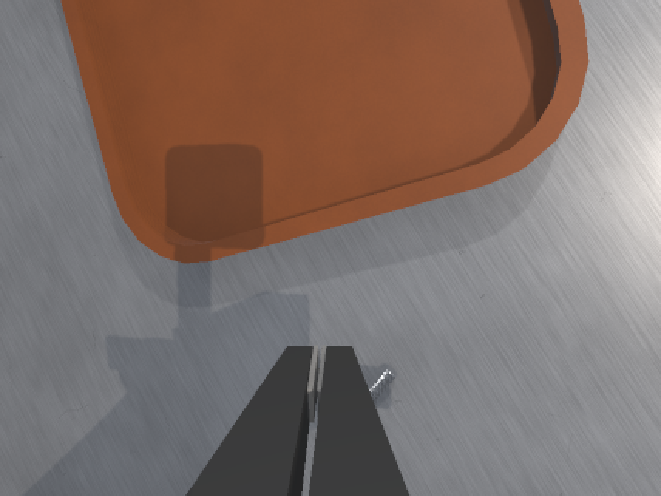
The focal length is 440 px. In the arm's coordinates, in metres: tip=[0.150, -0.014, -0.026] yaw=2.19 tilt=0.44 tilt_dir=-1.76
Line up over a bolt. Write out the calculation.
Bolt: at (382, 383)
Where the gripper would land: (377, 302)
Gap right in the picture ≈ 0.004 m
Gap up in the picture ≈ -0.030 m
Picture right, in the arm's axes = (cos(yaw), sin(yaw)) = (cos(2.19), sin(2.19)) = (-0.580, 0.814)
Picture up, in the arm's axes = (-sin(yaw), cos(yaw)) = (-0.814, -0.580)
Move = gap right × picture right + gap up × picture up = 0.004 × (-0.580, 0.814) + (-0.030) × (-0.814, -0.580) = (0.022, 0.021) m
New position = tip + move = (0.150, -0.014) + (0.022, 0.021) = (0.172, 0.007) m
Length of the move = √(0.022² + 0.021²) = 0.030 m
Lined up to begin with (within 0.02 m)? 0.030 ≥ 0.02, so no
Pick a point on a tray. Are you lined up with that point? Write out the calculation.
Tray: at (312, 62)
Where the gripper would land: (377, 302)
Gap right in the picture ≈ -0.027 m
Gap up in the picture ≈ 0.098 m
Picture right, in the arm's axes = (cos(yaw), sin(yaw)) = (cos(2.19), sin(2.19)) = (-0.580, 0.814)
Picture up, in the arm's axes = (-sin(yaw), cos(yaw)) = (-0.814, -0.580)
Move = gap right × picture right + gap up × picture up = -0.027 × (-0.580, 0.814) + 0.098 × (-0.814, -0.580) = (-0.064, -0.079) m
New position = tip + move = (0.150, -0.014) + (-0.064, -0.079) = (0.086, -0.093) m
Length of the move = √((-0.064)² + (-0.079)²) = 0.102 m
Lined up (within 0.02 m)? 0.102 ≥ 0.02, so no
